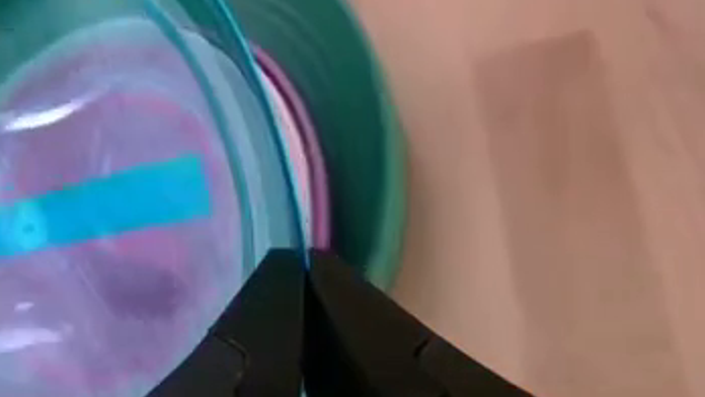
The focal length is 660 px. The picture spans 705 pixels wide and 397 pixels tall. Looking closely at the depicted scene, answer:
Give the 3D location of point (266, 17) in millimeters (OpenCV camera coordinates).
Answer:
(-38, -78, 278)

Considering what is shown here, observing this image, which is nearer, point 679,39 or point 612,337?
point 612,337

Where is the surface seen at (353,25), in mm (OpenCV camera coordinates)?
(0, -67, 254)

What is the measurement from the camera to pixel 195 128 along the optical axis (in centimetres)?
13.5

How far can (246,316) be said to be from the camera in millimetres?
77

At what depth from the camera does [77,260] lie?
14.0 centimetres

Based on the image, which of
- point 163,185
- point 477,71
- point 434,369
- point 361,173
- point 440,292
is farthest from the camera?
point 477,71

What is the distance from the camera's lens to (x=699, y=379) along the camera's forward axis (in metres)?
0.24

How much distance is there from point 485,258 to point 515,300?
0.02m

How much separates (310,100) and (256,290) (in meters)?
0.18

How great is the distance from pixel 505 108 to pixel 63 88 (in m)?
0.19

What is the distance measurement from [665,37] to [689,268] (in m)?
0.09

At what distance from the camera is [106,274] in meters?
0.14

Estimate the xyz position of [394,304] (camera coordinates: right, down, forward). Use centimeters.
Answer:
(0.5, 1.3, 8.5)

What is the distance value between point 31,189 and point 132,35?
43 millimetres

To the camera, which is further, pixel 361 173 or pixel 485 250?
pixel 485 250

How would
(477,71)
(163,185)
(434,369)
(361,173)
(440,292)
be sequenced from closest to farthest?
(434,369) → (163,185) → (361,173) → (440,292) → (477,71)

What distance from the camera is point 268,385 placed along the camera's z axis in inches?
2.45

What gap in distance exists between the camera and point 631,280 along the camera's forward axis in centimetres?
25.3

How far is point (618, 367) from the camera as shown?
0.24m

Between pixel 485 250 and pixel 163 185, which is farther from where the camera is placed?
pixel 485 250

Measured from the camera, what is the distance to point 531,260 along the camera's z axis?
0.867 ft

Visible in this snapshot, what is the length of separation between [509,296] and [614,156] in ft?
0.22
